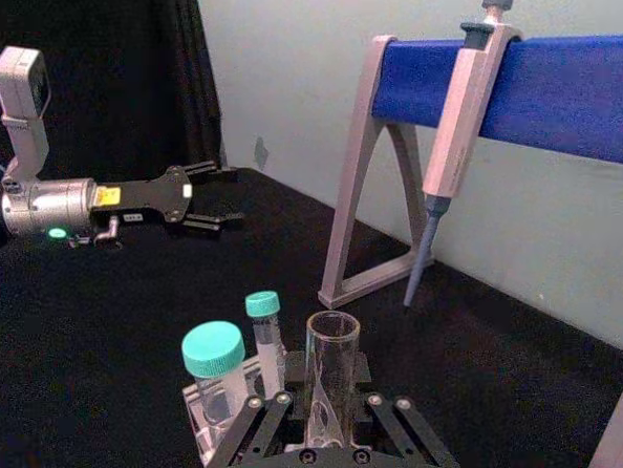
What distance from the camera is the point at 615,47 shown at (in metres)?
0.233

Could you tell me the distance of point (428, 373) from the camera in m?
0.372

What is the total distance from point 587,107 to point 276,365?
0.821 ft

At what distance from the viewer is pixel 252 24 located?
775 mm

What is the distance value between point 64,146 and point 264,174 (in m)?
0.444

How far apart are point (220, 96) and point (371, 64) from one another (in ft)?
2.267

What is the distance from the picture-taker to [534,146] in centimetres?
27.2

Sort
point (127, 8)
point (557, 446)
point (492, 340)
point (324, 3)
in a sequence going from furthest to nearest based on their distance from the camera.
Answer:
point (127, 8) > point (324, 3) > point (492, 340) > point (557, 446)

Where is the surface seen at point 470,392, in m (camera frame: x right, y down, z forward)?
(0.134, 0.134, 0.348)

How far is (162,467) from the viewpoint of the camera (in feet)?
0.960

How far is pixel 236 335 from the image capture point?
0.237 m

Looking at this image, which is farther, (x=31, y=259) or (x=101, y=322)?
(x=31, y=259)

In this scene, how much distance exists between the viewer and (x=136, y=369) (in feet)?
1.264

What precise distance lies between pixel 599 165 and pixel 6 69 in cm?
48.3

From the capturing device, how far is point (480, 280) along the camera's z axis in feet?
1.645

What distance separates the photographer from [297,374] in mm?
147

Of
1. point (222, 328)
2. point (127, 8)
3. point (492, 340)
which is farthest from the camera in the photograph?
point (127, 8)

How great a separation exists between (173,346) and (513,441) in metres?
0.312

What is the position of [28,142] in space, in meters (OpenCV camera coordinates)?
(-0.238, -0.077, 0.341)

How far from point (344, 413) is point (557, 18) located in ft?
1.253

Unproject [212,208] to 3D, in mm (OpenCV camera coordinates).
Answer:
(-183, -47, 759)

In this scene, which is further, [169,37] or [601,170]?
[169,37]

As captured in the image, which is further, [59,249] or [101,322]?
[59,249]
